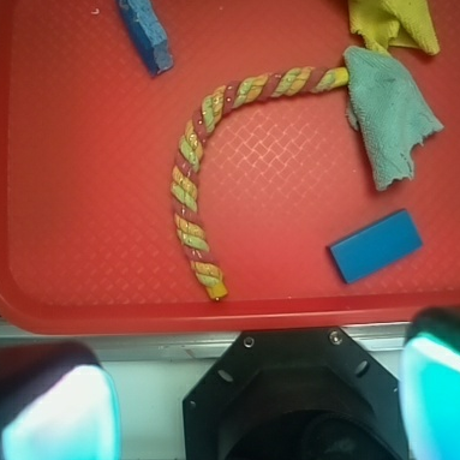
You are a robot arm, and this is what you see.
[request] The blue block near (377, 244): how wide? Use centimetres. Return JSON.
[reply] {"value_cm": 3.0}
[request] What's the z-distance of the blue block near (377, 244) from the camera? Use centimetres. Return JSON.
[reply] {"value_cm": 27.3}
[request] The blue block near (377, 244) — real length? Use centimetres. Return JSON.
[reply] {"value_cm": 6.3}
